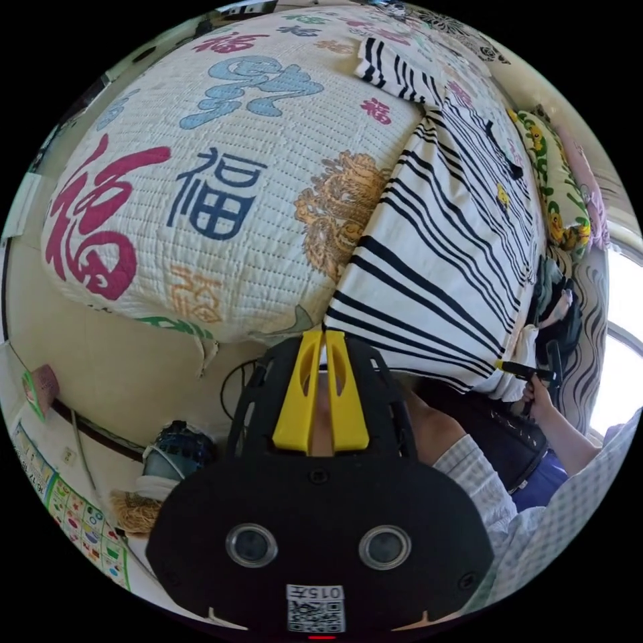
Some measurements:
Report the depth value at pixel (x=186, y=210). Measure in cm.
Depth: 10.9 centimeters.
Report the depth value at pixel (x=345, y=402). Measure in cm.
Depth: 7.5 centimeters.
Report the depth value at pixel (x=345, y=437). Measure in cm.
Depth: 6.2 centimeters.
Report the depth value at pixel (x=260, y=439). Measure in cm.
Depth: 6.0 centimeters.
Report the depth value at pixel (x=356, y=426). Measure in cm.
Depth: 6.5 centimeters.
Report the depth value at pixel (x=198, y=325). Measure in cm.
Depth: 19.1 centimeters.
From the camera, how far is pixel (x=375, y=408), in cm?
The camera is 7.2 centimeters from pixel (x=375, y=408).
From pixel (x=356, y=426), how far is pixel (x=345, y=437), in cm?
They're about 0.6 centimeters apart.
